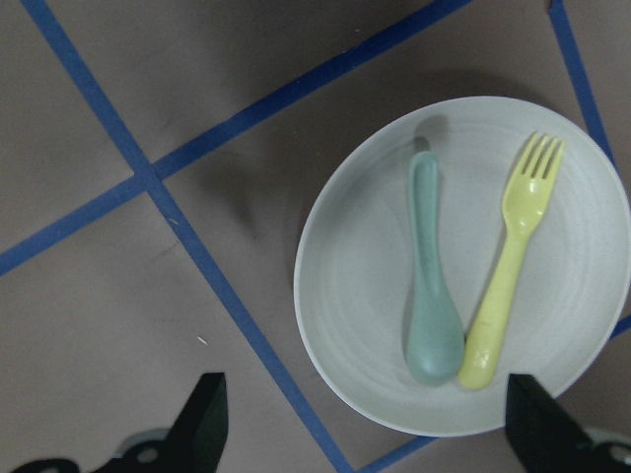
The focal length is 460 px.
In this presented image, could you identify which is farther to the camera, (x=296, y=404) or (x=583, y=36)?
(x=296, y=404)

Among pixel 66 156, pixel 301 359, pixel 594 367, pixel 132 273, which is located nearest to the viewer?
pixel 66 156

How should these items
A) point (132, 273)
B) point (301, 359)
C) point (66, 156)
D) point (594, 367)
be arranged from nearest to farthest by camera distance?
1. point (66, 156)
2. point (132, 273)
3. point (301, 359)
4. point (594, 367)

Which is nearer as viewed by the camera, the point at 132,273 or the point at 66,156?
the point at 66,156

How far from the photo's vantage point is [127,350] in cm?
28.8

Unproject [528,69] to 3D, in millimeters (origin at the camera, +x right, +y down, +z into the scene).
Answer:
(118, -95, 264)

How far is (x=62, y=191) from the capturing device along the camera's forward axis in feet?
0.845

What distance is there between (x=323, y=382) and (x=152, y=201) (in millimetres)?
159

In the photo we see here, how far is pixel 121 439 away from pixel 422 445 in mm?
206

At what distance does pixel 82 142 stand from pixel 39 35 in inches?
2.20

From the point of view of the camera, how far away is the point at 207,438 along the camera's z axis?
11.7 centimetres

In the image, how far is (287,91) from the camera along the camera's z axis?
25.4 cm

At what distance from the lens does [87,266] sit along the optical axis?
27.1 centimetres

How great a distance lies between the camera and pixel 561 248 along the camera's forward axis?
0.287m

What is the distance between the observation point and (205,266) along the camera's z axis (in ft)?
0.905

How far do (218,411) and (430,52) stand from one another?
0.712 ft

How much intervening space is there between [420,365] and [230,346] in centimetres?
12.0

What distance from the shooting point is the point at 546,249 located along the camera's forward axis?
0.287 m

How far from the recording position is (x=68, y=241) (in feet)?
0.871

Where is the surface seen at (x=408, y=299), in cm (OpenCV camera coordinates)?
(5.3, 3.9, 28.5)

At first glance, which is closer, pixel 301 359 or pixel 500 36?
pixel 500 36

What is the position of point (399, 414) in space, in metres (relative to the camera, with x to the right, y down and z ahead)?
(0.048, 0.112, 0.289)

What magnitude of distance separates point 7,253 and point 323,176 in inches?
7.38
